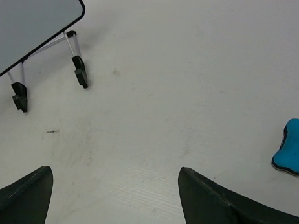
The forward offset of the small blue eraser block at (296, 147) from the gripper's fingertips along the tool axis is 11.3cm.
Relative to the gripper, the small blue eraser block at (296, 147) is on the right.
